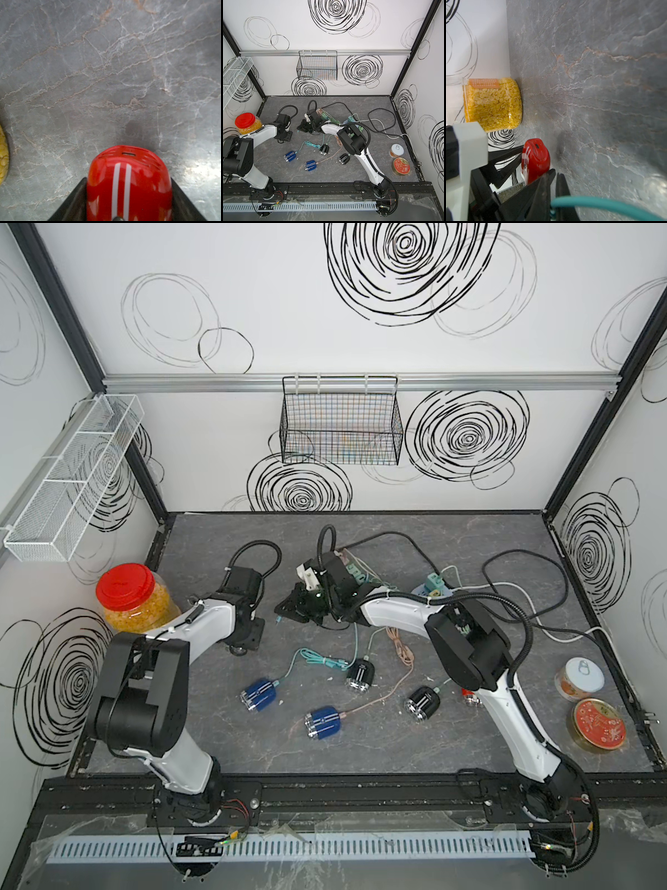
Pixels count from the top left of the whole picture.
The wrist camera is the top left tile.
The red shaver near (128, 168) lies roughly 3.4 centimeters from the fingertips.
